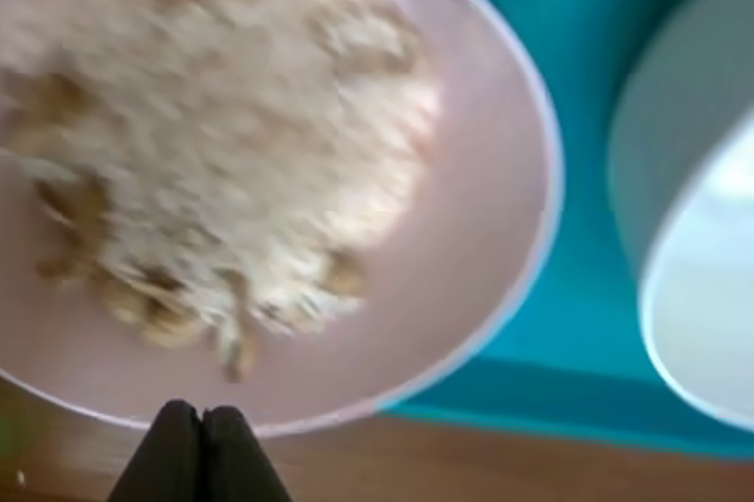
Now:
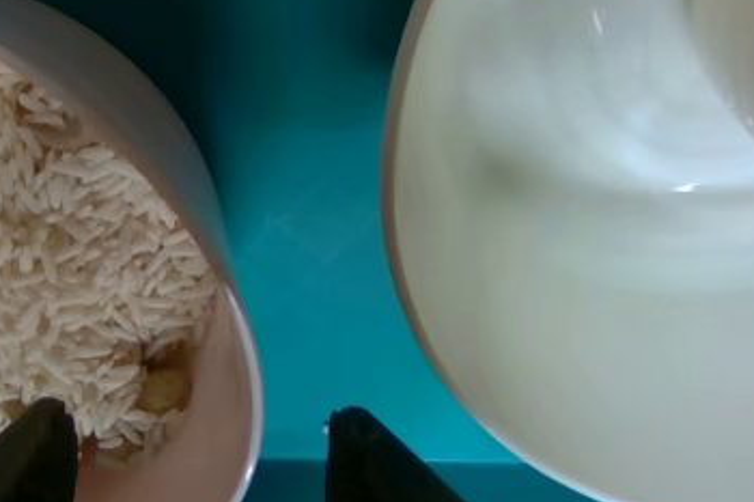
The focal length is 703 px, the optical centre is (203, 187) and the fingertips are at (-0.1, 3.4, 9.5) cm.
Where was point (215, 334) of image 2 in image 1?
[398, 241]
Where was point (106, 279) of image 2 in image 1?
[345, 187]
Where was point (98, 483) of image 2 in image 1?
[265, 340]
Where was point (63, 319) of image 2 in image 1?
[297, 213]
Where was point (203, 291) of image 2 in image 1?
[398, 207]
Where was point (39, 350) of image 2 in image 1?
[273, 233]
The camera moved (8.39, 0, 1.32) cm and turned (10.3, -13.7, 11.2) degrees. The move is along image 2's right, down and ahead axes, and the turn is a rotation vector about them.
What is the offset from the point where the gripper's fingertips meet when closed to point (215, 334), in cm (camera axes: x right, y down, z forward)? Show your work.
In image 1: (398, 241)
Lens distortion: small
Corrected for the turn = (398, 241) rotated by (-10.3, 13.7, -11.2) degrees = (625, 321)
Disparity in x = 625 - 215 = 410 px
Pixels from centre = 625 - 203 = 422 px
Depth = (focal length · move right - pixels from centre · move ahead) / disparity = (703 · 8.39 - 422 · 1.32) / 410 = (5898.17 - 557.04) / 410 = 5341.13 / 410 = 13.0 cm
Right of the camera = (x - centre x) · depth / focal length = (215 - 203) · 13.0 / 703 = 0.2 cm
Down from the camera = (y - centre y) · depth / focal length = (334 - 187) · 13.0 / 703 = 2.7 cm
From the fingertips = (right, down, depth) - fingertips = (0.2, 2.7, 13.0) - (-0.1, 3.4, 9.5) = (0.3, -0.7, 3.5) cm
Would the fingertips close on that exact spot? no
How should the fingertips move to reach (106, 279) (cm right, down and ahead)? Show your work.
In image 1: (345, 187)
Lens distortion: small
Corrected for the turn = (345, 187) rotated by (-10.3, 13.7, -11.2) degrees = (545, 272)
Disparity in x = 545 - 106 = 439 px
Pixels from centre = 545 - 203 = 342 px
Depth = (focal length · move right - pixels from centre · move ahead) / disparity = (703 · 8.39 - 342 · 1.32) / 439 = (5898.17 - 451.44) / 439 = 5446.73 / 439 = 12.4 cm
Right of the camera = (x - centre x) · depth / focal length = (106 - 203) · 12.4 / 703 = -1.7 cm
Down from the camera = (y - centre y) · depth / focal length = (279 - 187) · 12.4 / 703 = 1.6 cm
From the fingertips = (right, down, depth) - fingertips = (-1.7, 1.6, 12.4) - (-0.1, 3.4, 9.5) = (-1.6, -1.8, 2.9) cm
Would the fingertips close on that exact spot? no
